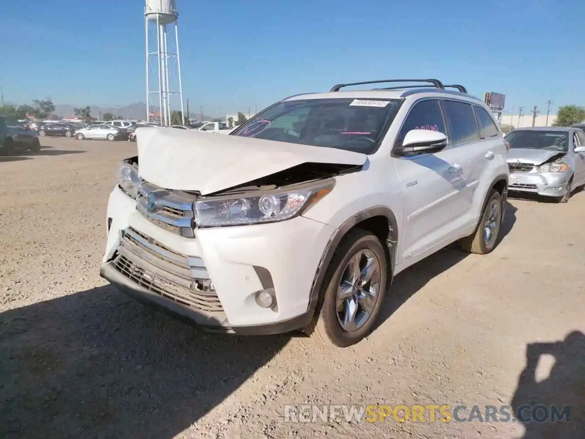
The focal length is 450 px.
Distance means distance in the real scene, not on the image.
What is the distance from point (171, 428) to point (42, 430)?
64cm

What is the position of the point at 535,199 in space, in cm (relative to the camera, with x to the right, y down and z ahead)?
(531, -43, 974)

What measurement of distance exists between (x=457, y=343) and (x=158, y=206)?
92.0 inches

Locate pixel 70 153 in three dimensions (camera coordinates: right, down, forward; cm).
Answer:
(-1016, -302, 2045)

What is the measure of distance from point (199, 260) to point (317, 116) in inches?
80.9

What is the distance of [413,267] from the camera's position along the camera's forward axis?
16.1 feet

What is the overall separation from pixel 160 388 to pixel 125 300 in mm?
1259

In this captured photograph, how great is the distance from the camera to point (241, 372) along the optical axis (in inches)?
112

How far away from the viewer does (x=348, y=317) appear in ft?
10.1

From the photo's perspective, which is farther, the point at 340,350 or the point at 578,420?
the point at 340,350

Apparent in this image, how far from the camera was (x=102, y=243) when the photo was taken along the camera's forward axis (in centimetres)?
518

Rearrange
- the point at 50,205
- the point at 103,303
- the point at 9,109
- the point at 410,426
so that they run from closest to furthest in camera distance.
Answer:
the point at 410,426 → the point at 103,303 → the point at 50,205 → the point at 9,109

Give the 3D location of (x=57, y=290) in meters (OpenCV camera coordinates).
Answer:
(-2.02, 0.61, 3.84)

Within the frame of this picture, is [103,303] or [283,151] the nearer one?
[283,151]

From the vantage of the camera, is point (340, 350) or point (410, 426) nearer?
point (410, 426)

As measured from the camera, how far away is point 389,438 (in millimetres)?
2346

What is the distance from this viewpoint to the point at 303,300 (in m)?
2.62

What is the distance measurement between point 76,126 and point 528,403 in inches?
1732

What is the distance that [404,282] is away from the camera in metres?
4.46

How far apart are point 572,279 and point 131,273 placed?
4315 mm

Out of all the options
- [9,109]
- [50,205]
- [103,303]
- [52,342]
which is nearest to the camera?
[52,342]

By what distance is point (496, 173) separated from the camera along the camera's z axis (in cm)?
509

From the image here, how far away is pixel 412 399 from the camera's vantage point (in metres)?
2.66
